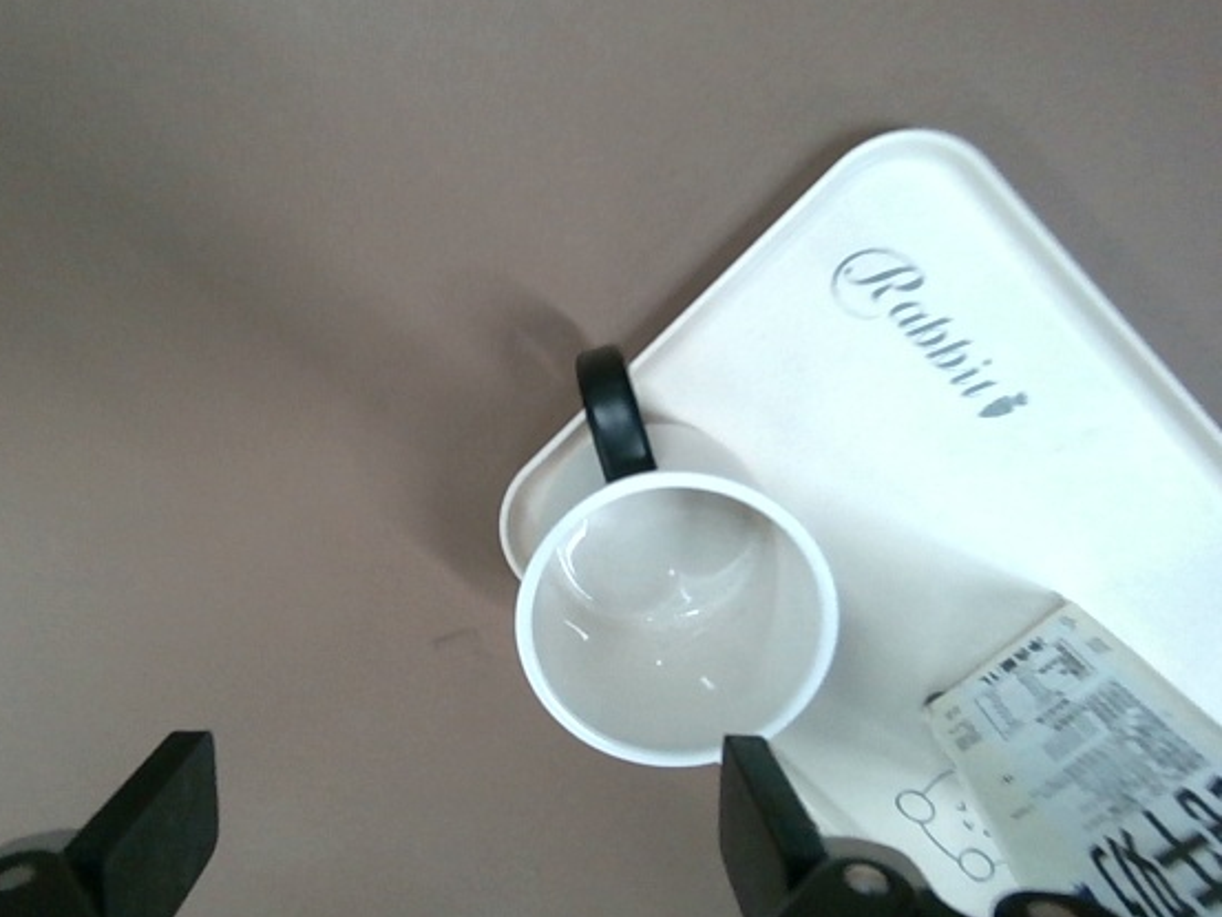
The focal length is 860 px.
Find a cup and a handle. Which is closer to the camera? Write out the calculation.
Cup: at (675, 604), depth ≈ 34.3 cm
Handle: at (606, 387), depth ≈ 25.0 cm
Depths: 25.0 < 34.3
Answer: handle
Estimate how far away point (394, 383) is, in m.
0.330
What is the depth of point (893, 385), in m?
0.317
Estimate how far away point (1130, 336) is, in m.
0.306
